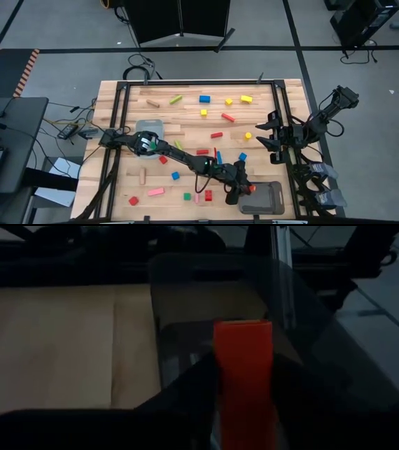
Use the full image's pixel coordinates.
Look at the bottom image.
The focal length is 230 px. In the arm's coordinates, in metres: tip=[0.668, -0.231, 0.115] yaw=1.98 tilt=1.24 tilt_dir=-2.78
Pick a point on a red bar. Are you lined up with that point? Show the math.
Red bar: at (243, 359)
Spot straight below the gripper: (245, 365)
Offset right in the image ≈ -0.005 m
Offset up in the image ≈ -0.009 m (measured parallel to the ground, though from here the point appears above the landing spot)
Image right, in the arm's axes = (cos(yaw), sin(yaw)) = (cos(1.98), sin(1.98)) = (-0.398, 0.917)
Image up, in the arm's axes = (-sin(yaw), cos(yaw)) = (-0.917, -0.398)
Move = offset right × image right + offset up × image up = -0.005 × (-0.398, 0.917) + (-0.009) × (-0.917, -0.398) = (0.010, -0.001) m
New position = tip + move = (0.668, -0.231) + (0.010, -0.001) = (0.678, -0.232) m
Distance to move = √(0.010² + (-0.001)²) = 0.010 m
Lined up (within 0.02 m)? 0.010 < 0.02, so yes
